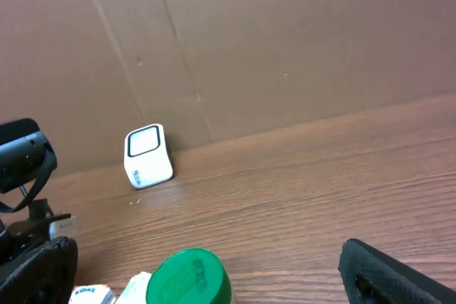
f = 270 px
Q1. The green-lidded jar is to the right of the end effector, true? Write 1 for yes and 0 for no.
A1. 0

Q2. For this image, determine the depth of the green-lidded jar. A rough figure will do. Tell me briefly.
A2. Roughly 22cm.

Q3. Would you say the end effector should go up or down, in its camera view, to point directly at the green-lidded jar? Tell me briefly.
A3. Direction: down.

